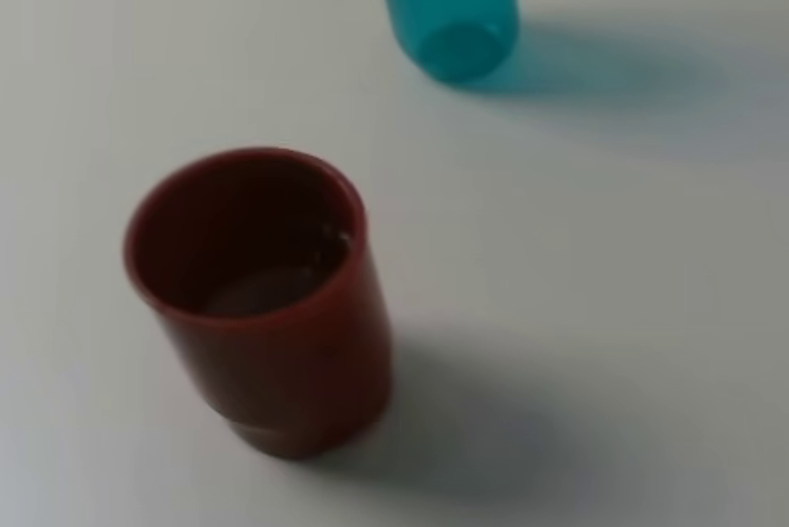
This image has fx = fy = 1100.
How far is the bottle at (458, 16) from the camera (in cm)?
52.0
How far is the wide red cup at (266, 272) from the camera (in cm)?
38.9
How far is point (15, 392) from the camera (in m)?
0.436
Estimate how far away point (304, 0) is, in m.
0.573
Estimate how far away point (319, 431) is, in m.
0.404
